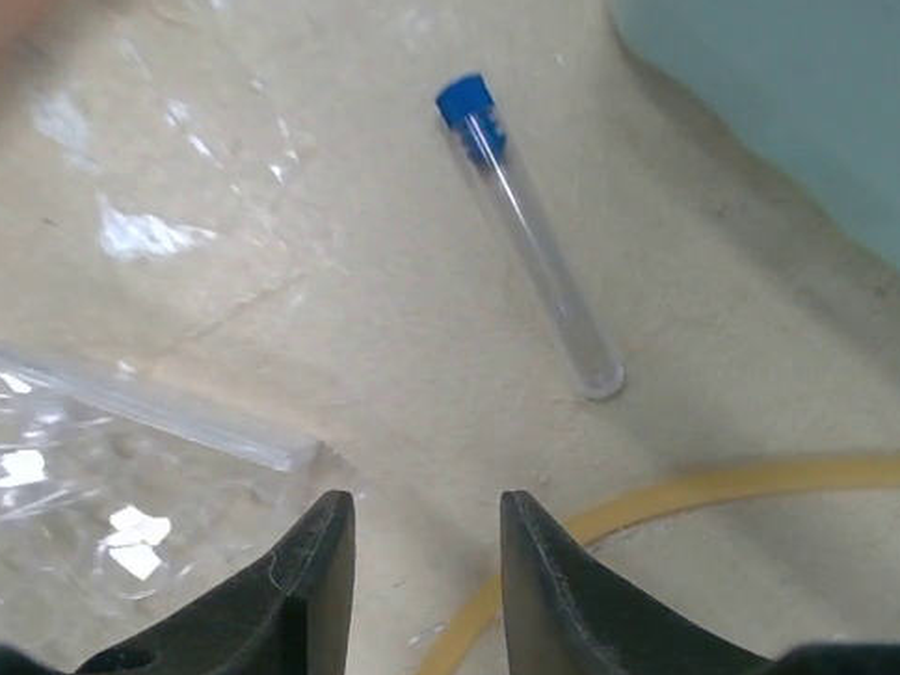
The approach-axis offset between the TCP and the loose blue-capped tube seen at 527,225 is nine centimetres.
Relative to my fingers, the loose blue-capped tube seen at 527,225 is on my right.
